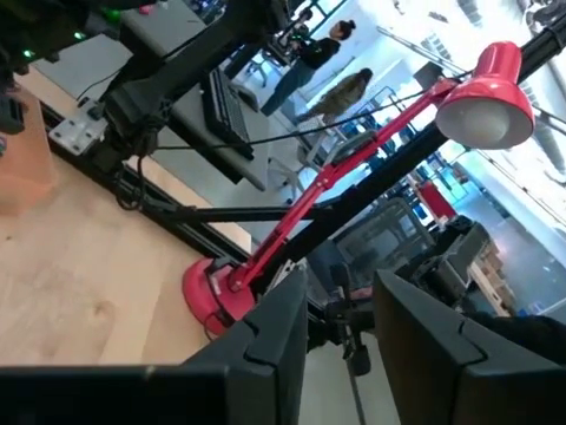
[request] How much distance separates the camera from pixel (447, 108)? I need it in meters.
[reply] The camera is 0.493 m from pixel (447, 108).
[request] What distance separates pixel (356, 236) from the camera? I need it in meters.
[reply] I'd estimate 2.875 m.
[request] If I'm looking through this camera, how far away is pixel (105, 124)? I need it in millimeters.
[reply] I'd estimate 721 mm.
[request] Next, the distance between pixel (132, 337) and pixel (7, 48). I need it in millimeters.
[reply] That's roughly 350 mm.
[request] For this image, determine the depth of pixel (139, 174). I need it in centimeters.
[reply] 67.5 cm from the camera.
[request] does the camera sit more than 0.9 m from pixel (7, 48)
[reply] No.
